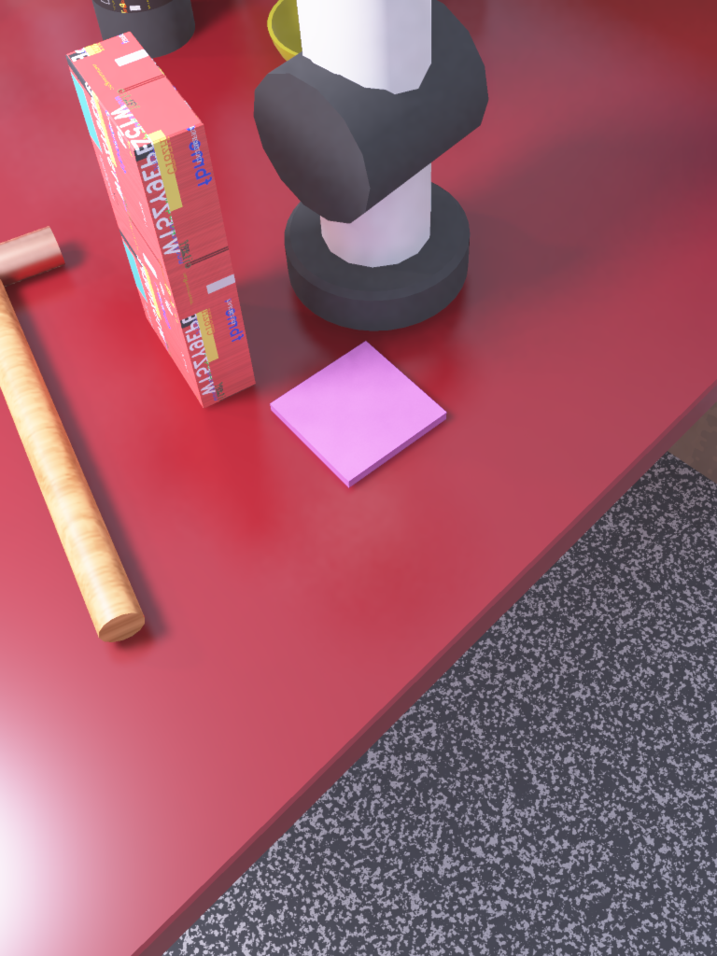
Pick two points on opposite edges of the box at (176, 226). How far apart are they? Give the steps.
Actual size ≈ 20.8 cm
Endpoints: (117, 36), (228, 395)
Size in the image = √((228 − 117)² + (395 − 36)²) = 376 px
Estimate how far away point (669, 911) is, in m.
1.120
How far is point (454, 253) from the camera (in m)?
0.659
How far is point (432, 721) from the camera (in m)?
1.249
